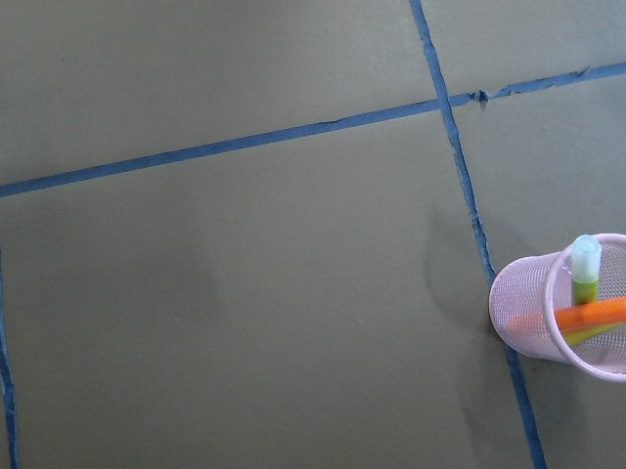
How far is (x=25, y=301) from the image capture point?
1.219ft

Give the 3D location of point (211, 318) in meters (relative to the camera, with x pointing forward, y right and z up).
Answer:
(0.370, -0.083, -0.066)

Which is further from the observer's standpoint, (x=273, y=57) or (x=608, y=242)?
(x=273, y=57)

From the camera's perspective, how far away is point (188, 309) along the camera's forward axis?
37.1 cm

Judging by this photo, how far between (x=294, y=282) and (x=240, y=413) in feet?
0.365

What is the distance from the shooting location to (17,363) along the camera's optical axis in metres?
0.363

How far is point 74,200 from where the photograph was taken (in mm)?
386

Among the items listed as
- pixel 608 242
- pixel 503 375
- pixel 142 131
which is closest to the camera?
pixel 608 242

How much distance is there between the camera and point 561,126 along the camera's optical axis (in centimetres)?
39.9

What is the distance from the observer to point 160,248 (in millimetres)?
379

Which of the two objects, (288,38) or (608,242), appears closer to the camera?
(608,242)

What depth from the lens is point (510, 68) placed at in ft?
1.339

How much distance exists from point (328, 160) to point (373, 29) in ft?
0.430

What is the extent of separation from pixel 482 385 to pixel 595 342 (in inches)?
3.49

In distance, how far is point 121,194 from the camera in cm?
38.7

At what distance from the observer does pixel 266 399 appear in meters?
0.360

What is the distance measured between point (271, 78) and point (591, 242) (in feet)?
0.930

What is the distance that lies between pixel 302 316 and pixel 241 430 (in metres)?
0.100

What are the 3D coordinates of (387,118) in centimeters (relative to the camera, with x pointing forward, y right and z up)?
(39.9, 6.5, 10.4)

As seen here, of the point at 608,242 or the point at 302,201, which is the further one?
the point at 302,201

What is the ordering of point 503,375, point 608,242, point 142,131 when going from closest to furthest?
point 608,242 → point 503,375 → point 142,131

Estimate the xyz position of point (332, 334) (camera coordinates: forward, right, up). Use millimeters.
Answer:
(369, 15, -79)

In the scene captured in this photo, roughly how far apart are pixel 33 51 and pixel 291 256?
0.299 m
